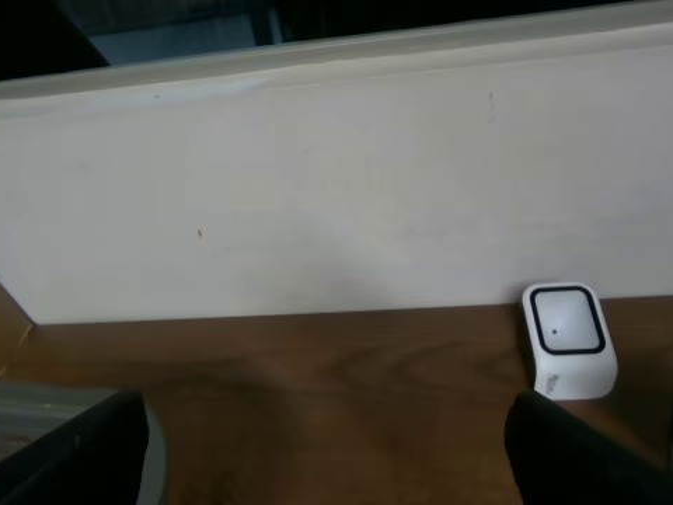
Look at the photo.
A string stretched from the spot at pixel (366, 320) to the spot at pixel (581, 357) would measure 282 mm.
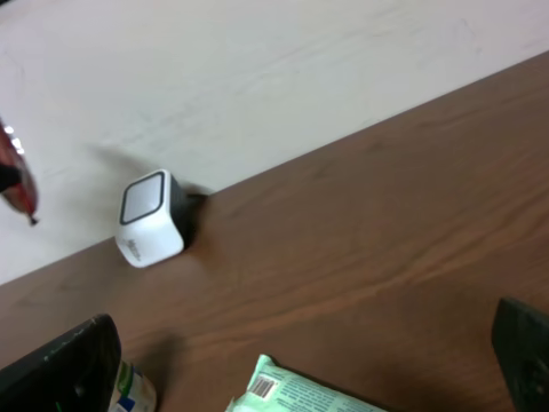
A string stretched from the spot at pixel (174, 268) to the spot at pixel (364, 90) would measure 374 mm.
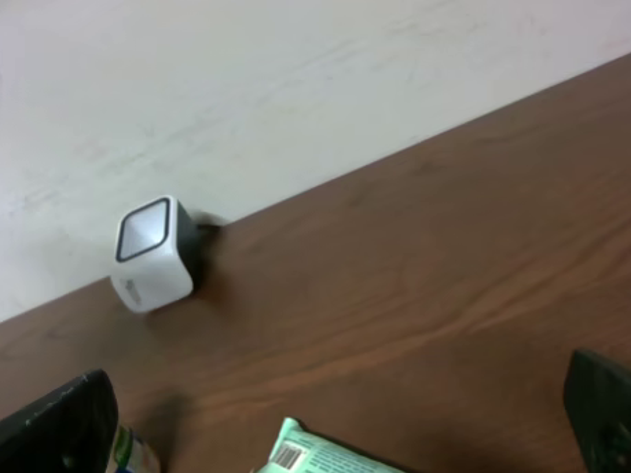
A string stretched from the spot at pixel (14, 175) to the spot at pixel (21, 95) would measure 113 mm.
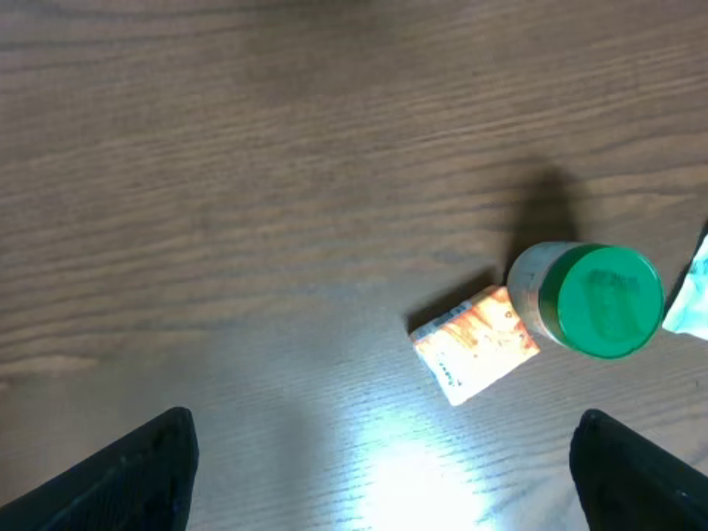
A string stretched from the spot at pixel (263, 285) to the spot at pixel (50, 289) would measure 140 mm.
